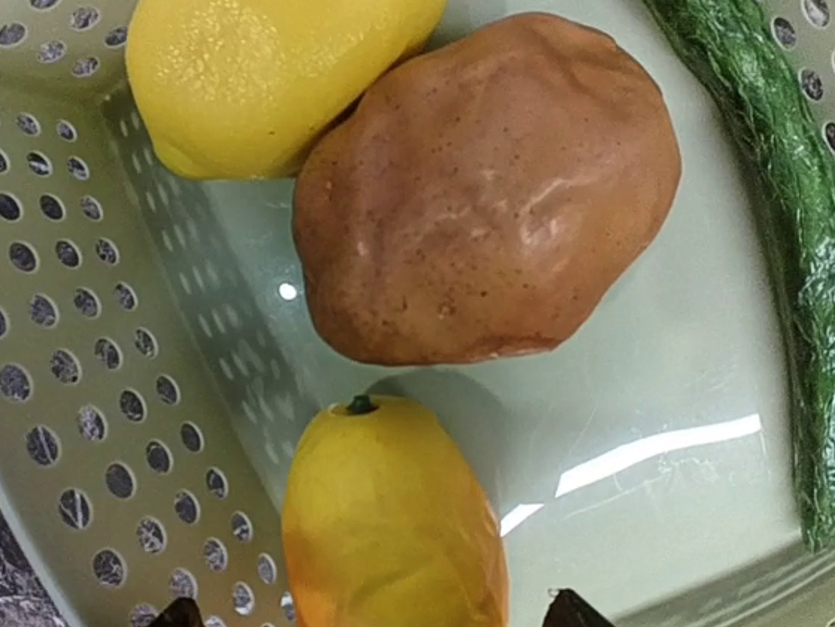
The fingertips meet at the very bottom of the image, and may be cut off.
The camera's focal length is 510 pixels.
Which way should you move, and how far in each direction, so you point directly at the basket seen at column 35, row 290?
8.2 cm to the left, then 5.8 cm up
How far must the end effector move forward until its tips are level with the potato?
1.6 cm
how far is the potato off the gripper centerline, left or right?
1.7 cm to the right
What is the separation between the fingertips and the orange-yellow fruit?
1.4 cm
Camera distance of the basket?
10.5 cm
